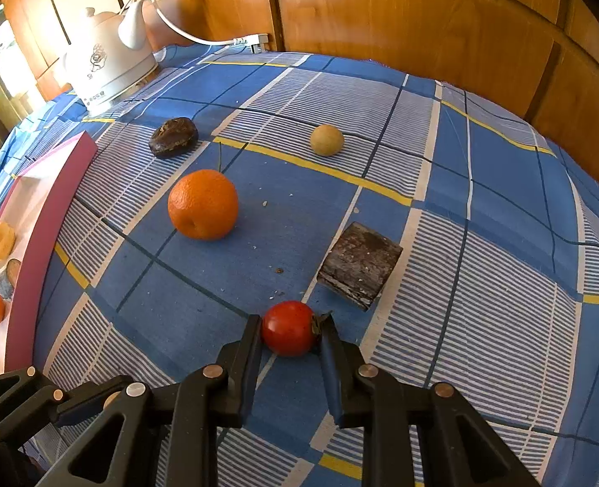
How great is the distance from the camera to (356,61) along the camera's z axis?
0.256 meters

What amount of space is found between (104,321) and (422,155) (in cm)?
25.1

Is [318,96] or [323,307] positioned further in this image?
[318,96]

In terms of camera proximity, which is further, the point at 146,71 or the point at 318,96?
the point at 146,71

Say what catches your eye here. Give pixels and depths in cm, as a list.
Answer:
- red tomato (289, 328): 10.2 cm

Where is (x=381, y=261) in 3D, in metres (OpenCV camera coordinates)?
(0.033, 0.007, 0.101)

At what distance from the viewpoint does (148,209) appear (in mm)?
162

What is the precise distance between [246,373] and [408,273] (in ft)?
0.323

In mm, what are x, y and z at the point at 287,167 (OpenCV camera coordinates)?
(-8, -53, 172)

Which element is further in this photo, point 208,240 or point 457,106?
point 457,106

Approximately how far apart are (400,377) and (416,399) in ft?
0.140

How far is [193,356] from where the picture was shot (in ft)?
0.372

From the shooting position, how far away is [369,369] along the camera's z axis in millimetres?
76

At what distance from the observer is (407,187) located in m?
0.158

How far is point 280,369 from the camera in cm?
11.0

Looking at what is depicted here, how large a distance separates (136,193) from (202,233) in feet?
0.305

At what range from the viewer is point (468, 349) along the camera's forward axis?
107mm

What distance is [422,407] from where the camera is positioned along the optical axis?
6.2 cm
